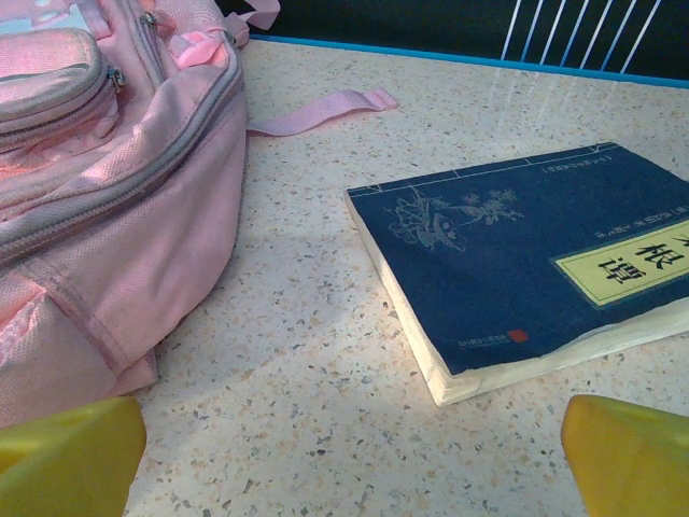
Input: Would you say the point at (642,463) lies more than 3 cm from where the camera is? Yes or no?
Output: Yes.
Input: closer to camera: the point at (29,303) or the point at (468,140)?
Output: The point at (29,303) is nearer the lens.
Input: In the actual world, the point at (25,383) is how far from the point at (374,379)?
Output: Just about 11.8 cm.
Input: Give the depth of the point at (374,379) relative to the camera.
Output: Approximately 17.5 cm.
